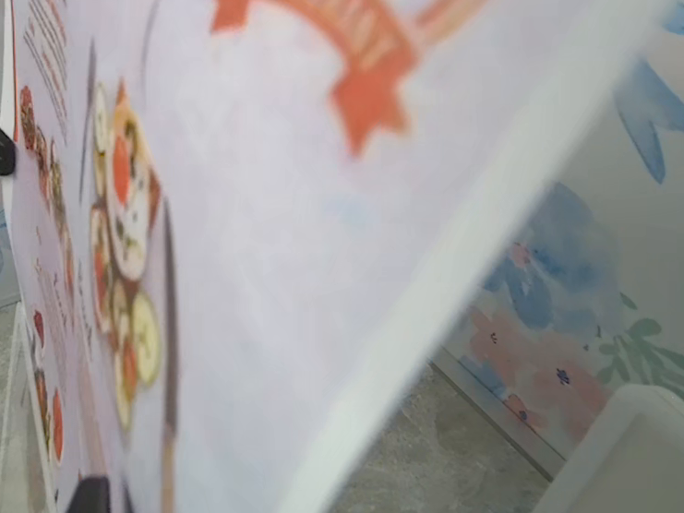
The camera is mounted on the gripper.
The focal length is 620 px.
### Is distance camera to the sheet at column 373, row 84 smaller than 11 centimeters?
Yes

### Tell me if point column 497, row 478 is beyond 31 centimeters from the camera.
Yes

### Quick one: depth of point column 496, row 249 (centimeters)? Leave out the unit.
5.2

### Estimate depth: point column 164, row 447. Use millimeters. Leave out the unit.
86

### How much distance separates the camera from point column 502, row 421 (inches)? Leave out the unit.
25.9

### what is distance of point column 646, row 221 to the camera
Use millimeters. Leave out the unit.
505

